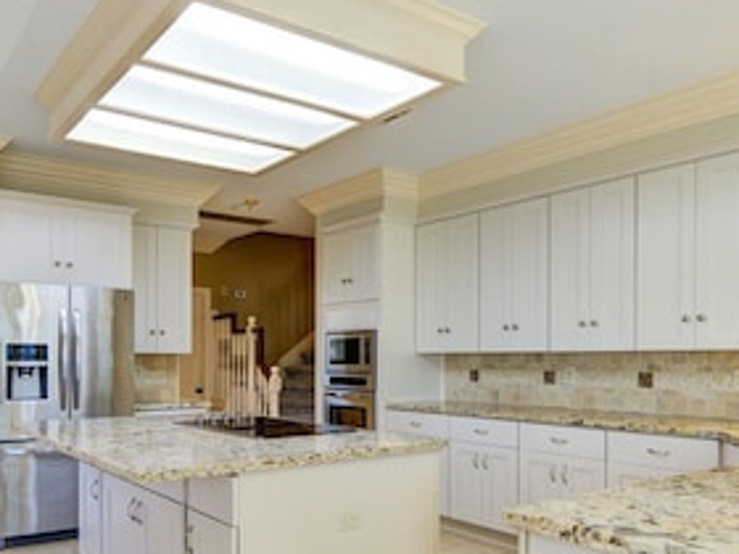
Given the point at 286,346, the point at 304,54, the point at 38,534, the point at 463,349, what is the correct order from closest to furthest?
the point at 304,54 → the point at 38,534 → the point at 463,349 → the point at 286,346

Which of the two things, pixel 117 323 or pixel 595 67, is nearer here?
pixel 595 67

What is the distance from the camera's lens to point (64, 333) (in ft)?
14.4

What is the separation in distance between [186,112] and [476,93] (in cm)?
164

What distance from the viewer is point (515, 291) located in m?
4.70

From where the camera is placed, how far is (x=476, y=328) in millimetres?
4941

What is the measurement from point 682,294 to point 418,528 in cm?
211

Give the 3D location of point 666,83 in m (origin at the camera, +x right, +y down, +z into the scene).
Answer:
(1.48, -0.95, 3.69)

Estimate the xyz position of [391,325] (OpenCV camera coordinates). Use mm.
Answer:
(157, 404, 5306)

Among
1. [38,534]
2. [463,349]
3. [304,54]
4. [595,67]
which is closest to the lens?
[304,54]

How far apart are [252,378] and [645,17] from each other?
8.32 feet

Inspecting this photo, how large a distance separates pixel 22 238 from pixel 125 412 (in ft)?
4.45

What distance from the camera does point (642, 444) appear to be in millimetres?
3589

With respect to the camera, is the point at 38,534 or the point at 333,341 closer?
the point at 38,534

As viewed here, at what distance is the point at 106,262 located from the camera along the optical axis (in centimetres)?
487

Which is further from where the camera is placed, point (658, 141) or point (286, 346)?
point (286, 346)

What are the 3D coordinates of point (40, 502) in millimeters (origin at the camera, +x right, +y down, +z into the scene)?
(-2109, 1451, 4131)

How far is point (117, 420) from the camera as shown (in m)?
3.33

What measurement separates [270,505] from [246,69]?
62.7 inches

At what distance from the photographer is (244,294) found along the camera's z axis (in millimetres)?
8785

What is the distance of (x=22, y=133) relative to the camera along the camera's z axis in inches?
167

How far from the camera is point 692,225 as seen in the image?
386 cm

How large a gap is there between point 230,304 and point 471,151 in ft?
15.4
